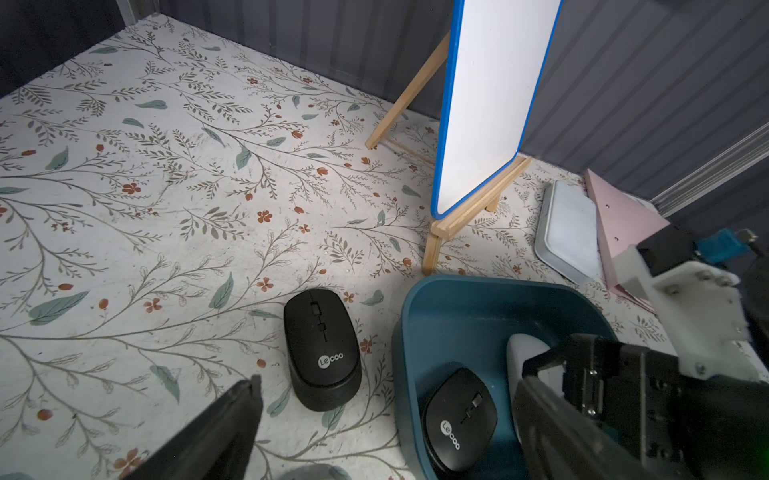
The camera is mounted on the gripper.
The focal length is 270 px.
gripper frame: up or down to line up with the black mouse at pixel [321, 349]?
down
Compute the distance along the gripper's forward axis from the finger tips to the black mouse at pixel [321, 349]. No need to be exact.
approximately 4 in
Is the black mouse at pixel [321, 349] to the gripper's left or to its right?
left
